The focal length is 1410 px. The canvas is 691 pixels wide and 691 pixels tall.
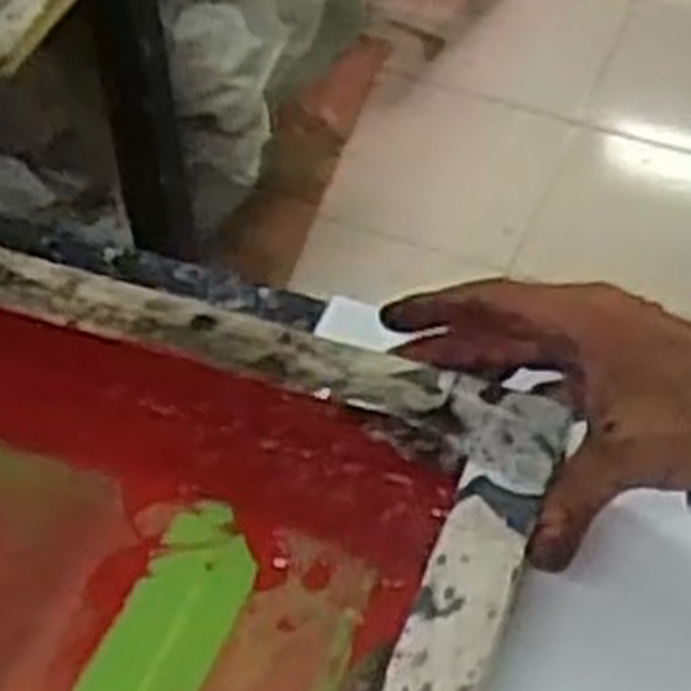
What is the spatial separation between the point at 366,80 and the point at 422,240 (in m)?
0.236

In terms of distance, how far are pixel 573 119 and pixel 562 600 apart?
55.23 inches

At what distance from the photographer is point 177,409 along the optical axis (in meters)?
0.601

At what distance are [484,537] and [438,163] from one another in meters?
1.359

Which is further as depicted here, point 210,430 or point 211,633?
point 210,430

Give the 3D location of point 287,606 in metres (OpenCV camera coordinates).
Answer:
(-0.022, 0.101, 0.543)

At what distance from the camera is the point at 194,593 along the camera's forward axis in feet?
1.792

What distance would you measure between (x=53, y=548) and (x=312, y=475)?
4.21 inches

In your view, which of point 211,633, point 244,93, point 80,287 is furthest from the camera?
point 244,93

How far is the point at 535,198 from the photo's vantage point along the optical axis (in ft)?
6.146

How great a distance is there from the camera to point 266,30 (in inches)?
48.75

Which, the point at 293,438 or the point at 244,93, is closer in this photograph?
the point at 293,438

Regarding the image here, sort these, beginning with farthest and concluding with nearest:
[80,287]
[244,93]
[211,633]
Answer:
[244,93] → [80,287] → [211,633]

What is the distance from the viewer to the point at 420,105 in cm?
187.5

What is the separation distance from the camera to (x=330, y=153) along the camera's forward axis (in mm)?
1854

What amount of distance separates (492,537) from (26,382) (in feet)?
0.733

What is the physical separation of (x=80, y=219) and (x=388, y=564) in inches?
37.36

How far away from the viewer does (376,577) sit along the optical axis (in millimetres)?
551

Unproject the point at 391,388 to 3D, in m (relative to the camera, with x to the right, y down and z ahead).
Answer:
(0.019, 0.017, 0.560)

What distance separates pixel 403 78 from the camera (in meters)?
1.886

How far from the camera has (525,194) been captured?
185.8 cm

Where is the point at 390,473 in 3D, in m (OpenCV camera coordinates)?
(0.018, 0.052, 0.570)
